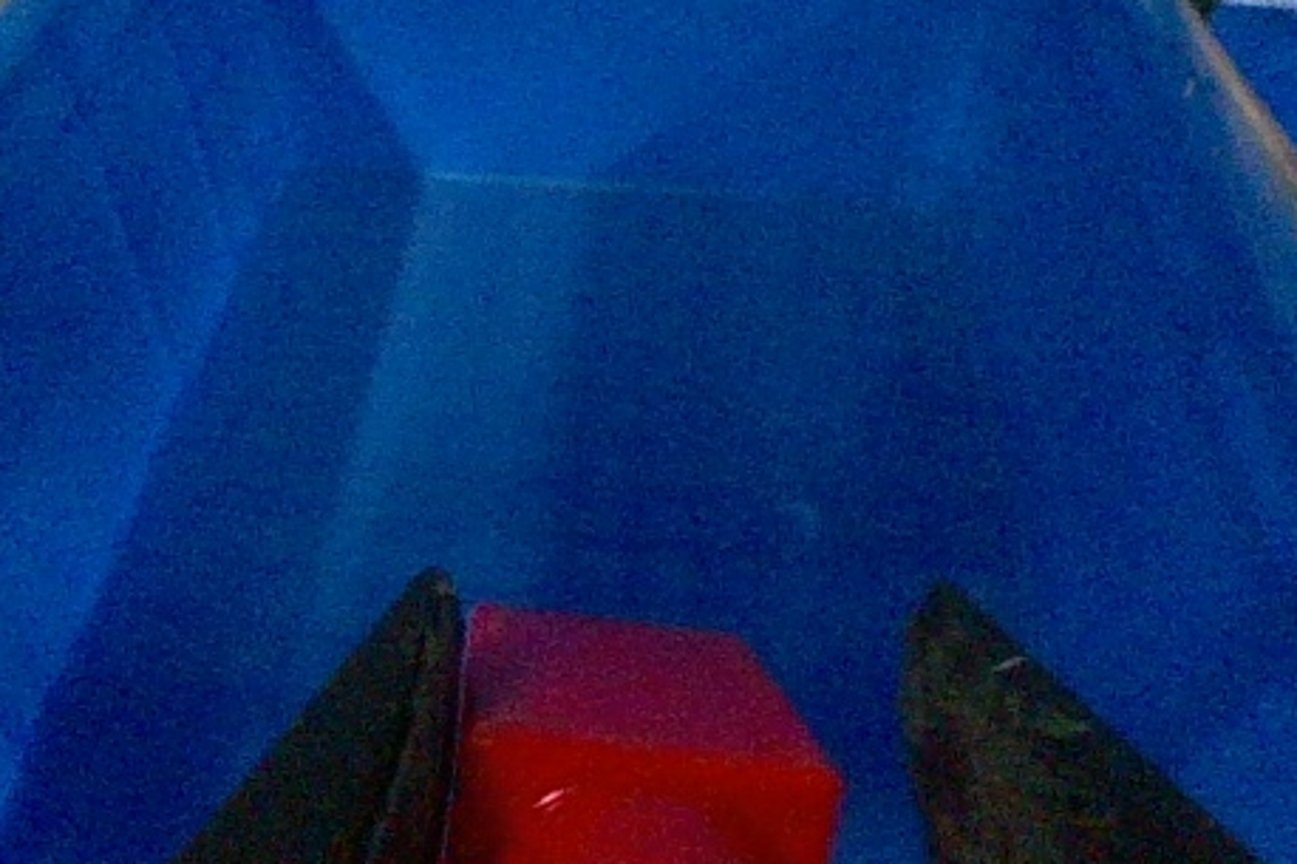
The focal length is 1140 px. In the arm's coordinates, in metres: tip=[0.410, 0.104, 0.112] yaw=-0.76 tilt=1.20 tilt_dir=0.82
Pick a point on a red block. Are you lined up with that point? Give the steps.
Red block: pixel (647, 794)
Going straight down, the gripper lands at: (667, 611)
Offset right in the image ≈ -0.003 m
Offset up in the image ≈ -0.020 m
Image right, in the arm's axes = (cos(yaw), sin(yaw)) = (cos(-0.76), sin(-0.76)) = (0.725, -0.689)
Image up, in the arm's axes = (-sin(yaw), cos(yaw)) = (0.689, 0.725)
Move = offset right × image right + offset up × image up = -0.003 × (0.725, -0.689) + (-0.020) × (0.689, 0.725) = (-0.016, -0.012) m
New position = tip + move = (0.410, 0.104) + (-0.016, -0.012) = (0.394, 0.092) m
Length of the move = √((-0.016)² + (-0.012)²) = 0.02000 m
Lined up (within 0.02 m)? 0.02000 ≥ 0.02, so no
